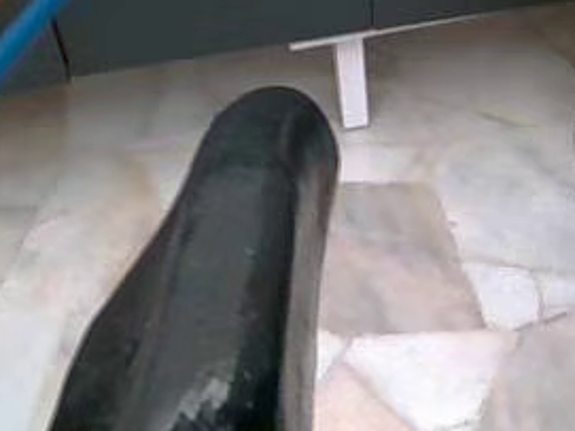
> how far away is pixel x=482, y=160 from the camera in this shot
About 1.120 metres
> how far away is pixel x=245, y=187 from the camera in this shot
About 0.074 metres
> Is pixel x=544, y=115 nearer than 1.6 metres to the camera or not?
Yes
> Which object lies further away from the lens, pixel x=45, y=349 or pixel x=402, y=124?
Pixel x=402, y=124
